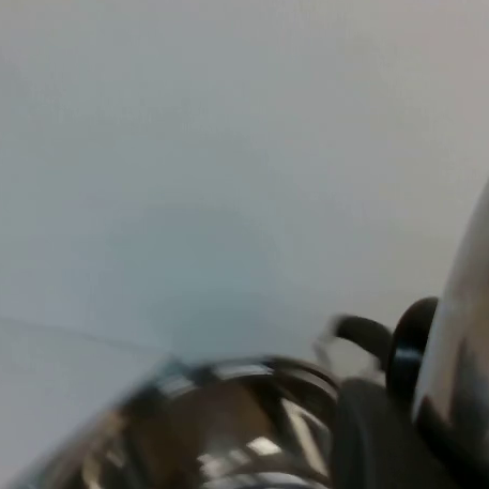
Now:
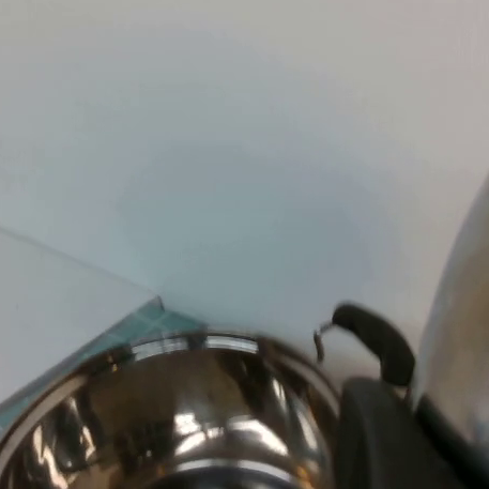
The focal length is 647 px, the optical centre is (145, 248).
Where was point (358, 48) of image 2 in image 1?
[313, 107]
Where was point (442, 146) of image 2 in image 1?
[396, 173]
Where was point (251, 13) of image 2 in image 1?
[222, 93]
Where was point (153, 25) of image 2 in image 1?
[142, 115]
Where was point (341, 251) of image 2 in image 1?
[333, 280]
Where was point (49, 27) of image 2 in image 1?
[52, 131]
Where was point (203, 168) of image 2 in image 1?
[202, 228]
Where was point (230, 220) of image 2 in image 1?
[233, 270]
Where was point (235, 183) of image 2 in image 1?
[232, 236]
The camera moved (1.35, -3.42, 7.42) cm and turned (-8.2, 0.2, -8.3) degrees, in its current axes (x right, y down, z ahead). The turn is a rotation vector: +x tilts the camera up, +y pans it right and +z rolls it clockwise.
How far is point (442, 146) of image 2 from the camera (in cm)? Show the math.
Same point in image 1: (396, 173)
Lens distortion: small
Without the rotation = (396, 173) rotated by (8.2, -0.2, 8.3) degrees = (414, 116)
Shift in y = 116 - 146 = -30 px
Pixels from centre = 116 - 248 = -132 px
Depth = (focal length * move down - pixels from centre * move ahead) / shift = (647 * (-3.42) - (-132) * 7.42) / (-30) = (-2212.74 - (-979.44)) / (-30) = -1233.3 / (-30) = 41.1 cm
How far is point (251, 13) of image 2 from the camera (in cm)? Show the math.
Same point in image 1: (222, 93)
Lens distortion: small
Without the rotation = (222, 93) rotated by (8.2, -0.2, 8.3) degrees = (253, 5)
Shift in y = 5 - 13 = -8 px, too small to triangulate
Depth ≈ 45.8 cm
